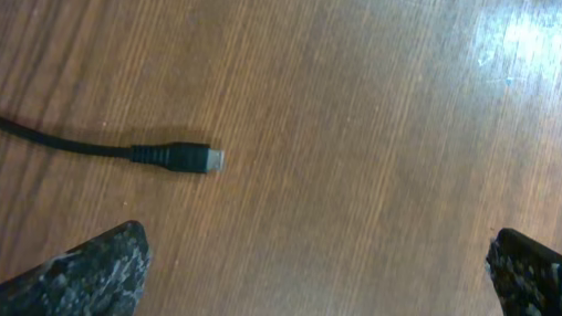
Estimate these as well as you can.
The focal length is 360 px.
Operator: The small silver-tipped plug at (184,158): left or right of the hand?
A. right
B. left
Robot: B
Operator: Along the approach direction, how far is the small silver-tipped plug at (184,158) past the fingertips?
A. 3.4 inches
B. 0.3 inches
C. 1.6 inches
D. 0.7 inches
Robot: A
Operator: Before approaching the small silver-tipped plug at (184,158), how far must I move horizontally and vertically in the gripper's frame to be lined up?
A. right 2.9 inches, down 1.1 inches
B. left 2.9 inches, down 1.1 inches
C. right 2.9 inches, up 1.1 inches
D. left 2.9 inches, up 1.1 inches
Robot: B
